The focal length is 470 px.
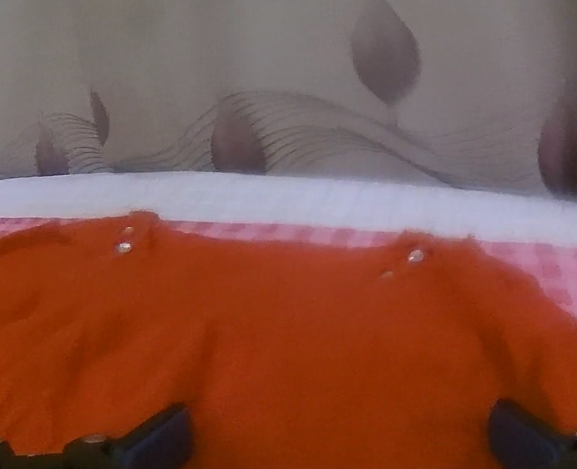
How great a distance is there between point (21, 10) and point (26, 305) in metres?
0.376

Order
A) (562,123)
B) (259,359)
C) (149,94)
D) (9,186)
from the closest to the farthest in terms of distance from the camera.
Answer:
(259,359) → (562,123) → (149,94) → (9,186)

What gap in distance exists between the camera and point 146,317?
0.734ft

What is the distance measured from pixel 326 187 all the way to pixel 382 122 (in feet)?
0.230

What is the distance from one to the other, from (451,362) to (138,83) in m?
0.366

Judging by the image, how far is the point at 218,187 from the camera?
0.397m

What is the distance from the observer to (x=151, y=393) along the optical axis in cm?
17.5

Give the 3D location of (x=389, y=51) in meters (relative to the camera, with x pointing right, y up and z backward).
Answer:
(0.075, 0.145, -0.341)

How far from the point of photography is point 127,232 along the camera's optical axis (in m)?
0.313

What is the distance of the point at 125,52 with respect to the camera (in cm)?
39.3

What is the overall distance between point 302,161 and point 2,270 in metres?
0.258

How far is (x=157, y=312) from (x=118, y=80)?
27.6cm

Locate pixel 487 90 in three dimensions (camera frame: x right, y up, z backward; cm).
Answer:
(14.8, 11.4, -32.6)

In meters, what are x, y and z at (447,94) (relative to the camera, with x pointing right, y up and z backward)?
(0.120, 0.112, -0.341)

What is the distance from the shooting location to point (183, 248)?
28.4 centimetres

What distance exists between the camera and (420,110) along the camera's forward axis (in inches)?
13.96

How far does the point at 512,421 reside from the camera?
10.4cm

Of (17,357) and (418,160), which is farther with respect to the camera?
(418,160)

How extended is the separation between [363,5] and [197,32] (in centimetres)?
14.3

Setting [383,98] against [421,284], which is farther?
[383,98]

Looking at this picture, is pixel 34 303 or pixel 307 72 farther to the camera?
pixel 307 72

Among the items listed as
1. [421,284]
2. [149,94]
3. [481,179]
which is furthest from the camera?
[149,94]

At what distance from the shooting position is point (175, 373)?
7.21 inches
